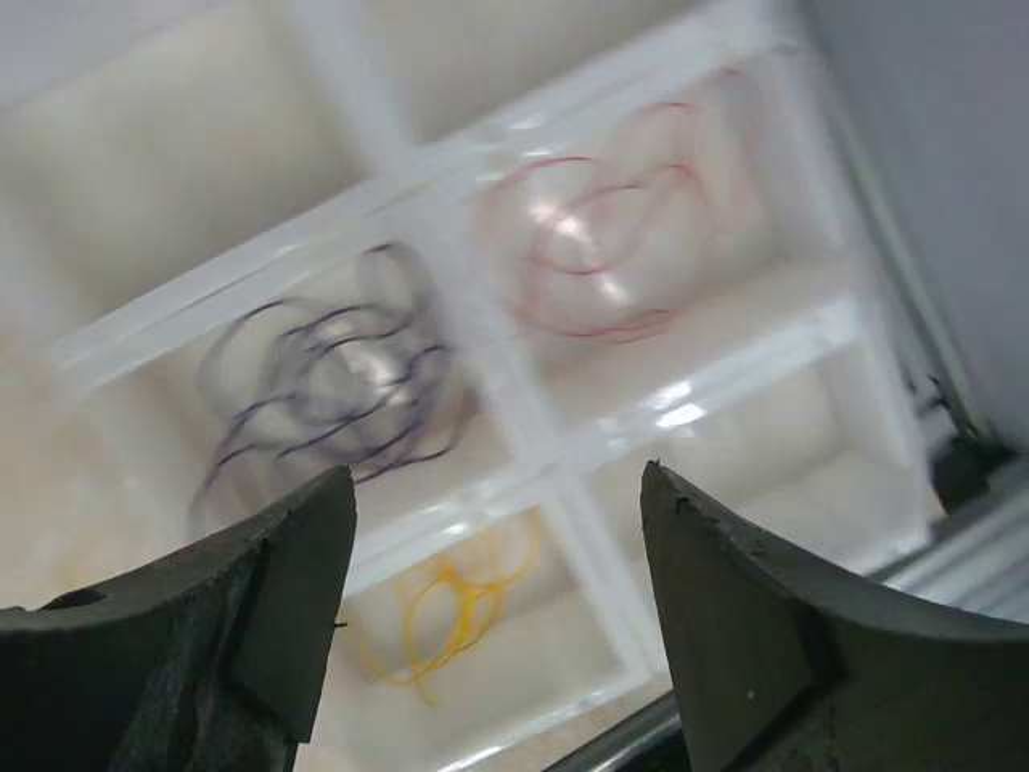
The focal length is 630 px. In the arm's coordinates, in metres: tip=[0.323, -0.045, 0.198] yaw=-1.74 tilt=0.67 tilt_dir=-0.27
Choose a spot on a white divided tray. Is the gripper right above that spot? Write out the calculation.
White divided tray: pixel (291, 137)
Where the gripper would land: (481, 389)
Offset right in the picture ≈ -0.084 m
Offset up in the picture ≈ 0.103 m
Picture right, in the arm's axes = (cos(yaw), sin(yaw)) = (cos(-1.74), sin(-1.74)) = (-0.168, -0.986)
Picture up, in the arm's axes = (-sin(yaw), cos(yaw)) = (0.986, -0.168)
Move = offset right · picture right + offset up · picture up = -0.084 · (-0.168, -0.986) + 0.103 · (0.986, -0.168) = (0.116, 0.066) m
Goal = tip + move = (0.323, -0.045) + (0.116, 0.066) = (0.439, 0.021) m
Length of the move = √(0.116² + 0.066²) = 0.133 m
Lined up (within 0.02 m)? 0.133 ≥ 0.02, so no
